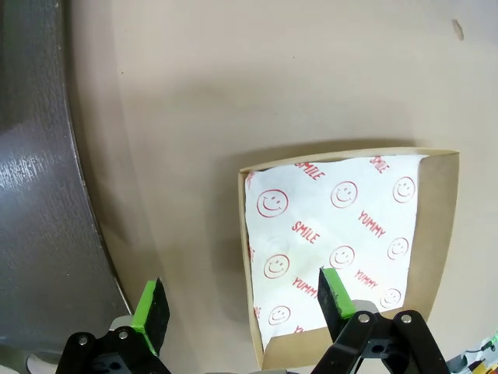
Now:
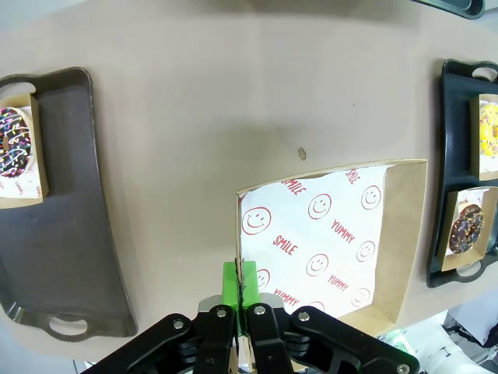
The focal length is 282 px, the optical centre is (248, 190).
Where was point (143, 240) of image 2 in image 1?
[168, 208]
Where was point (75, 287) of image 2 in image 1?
[50, 311]
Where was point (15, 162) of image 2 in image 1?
out of view
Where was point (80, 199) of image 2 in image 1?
[35, 133]
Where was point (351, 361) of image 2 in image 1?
on the gripper
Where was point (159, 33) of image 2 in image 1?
out of view
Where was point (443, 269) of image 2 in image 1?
out of view
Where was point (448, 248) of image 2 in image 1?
out of view
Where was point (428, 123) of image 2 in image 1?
out of view
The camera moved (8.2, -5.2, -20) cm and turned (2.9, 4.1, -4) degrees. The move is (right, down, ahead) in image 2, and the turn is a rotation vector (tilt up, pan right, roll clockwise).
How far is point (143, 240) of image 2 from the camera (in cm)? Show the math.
Same point in image 1: (168, 208)
Lens distortion: too large to triangulate
Depth by eye: about 36.0 cm
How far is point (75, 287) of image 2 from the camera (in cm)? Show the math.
Same point in image 1: (50, 311)
Lens distortion: too large to triangulate
Depth by eye: about 36.4 cm
